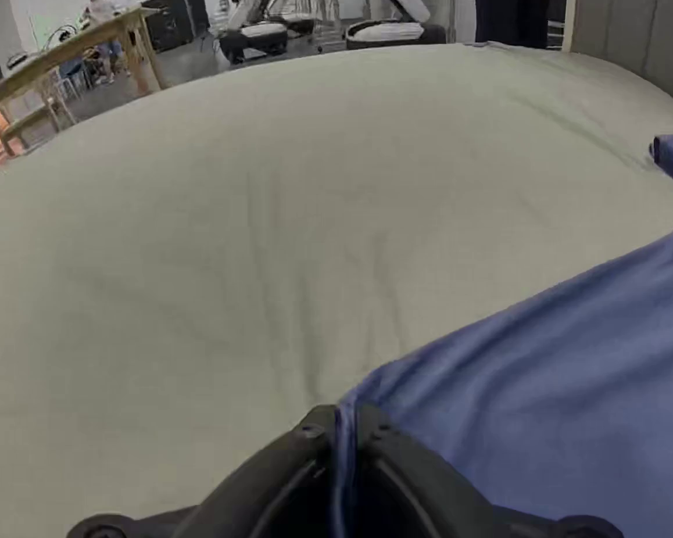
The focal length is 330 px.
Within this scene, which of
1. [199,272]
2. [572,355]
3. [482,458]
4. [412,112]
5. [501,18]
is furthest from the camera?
[501,18]

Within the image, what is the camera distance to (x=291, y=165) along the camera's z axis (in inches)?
11.39

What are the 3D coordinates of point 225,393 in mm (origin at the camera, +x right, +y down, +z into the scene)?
(-53, 59, 145)

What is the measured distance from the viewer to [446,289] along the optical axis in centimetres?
17.6

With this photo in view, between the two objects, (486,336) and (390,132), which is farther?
(390,132)

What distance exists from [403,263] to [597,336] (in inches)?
5.11

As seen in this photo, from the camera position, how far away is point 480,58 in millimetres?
602

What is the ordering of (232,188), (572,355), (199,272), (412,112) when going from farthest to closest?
1. (412,112)
2. (232,188)
3. (199,272)
4. (572,355)

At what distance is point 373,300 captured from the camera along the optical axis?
0.576 ft

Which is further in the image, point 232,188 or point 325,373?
point 232,188

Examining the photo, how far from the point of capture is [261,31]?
8.810ft

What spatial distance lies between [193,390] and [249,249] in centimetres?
10.0

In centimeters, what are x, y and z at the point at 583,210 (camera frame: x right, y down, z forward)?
(19.8, -4.6, 21.3)

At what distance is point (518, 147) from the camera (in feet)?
0.945

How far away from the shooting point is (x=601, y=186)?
0.768 ft

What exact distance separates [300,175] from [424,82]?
0.335m

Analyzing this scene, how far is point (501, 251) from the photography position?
19.1 centimetres

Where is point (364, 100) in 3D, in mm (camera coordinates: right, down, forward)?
(37, -224, 402)

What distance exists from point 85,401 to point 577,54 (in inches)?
53.35

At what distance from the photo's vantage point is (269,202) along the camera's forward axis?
25.0 cm

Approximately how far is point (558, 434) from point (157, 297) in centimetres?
24.2

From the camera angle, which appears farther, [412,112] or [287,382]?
[412,112]

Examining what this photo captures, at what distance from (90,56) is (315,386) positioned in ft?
21.544
